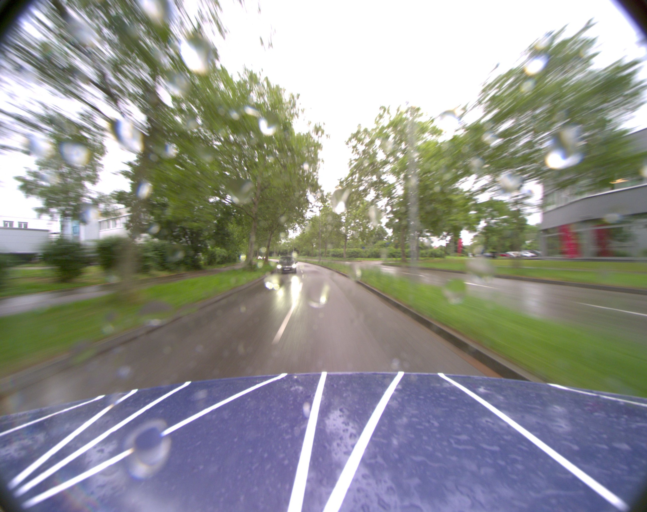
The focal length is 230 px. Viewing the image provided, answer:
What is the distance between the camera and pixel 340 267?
23.0 meters

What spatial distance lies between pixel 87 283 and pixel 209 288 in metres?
6.92

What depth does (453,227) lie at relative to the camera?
2442 cm

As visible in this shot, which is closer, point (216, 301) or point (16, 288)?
point (216, 301)

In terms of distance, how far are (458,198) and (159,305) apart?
29049mm

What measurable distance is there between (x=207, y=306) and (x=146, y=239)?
36.0 m

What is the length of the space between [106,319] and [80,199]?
1041 inches

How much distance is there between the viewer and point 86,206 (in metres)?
21.9

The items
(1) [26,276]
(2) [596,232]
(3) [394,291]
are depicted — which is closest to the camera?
(3) [394,291]

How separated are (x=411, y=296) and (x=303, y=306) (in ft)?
11.5

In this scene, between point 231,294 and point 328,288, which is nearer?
point 231,294

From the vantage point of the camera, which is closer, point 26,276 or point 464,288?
point 464,288

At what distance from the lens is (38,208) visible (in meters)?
21.2

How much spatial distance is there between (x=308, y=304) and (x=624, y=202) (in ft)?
73.8

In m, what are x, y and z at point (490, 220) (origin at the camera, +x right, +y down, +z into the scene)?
(29.45, -6.68, 40.32)

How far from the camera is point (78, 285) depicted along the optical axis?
11746mm

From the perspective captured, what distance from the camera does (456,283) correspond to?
12.6m

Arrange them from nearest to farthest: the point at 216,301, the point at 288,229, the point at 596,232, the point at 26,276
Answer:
the point at 216,301
the point at 26,276
the point at 596,232
the point at 288,229

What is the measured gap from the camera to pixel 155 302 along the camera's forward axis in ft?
26.3

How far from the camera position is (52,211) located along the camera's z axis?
21773 mm

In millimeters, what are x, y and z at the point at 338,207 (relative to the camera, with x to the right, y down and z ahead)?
(3242, -12272, 54885)

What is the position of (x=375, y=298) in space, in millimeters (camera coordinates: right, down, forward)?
(1905, 1496, 8625)

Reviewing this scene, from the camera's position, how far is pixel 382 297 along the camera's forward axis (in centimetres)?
814
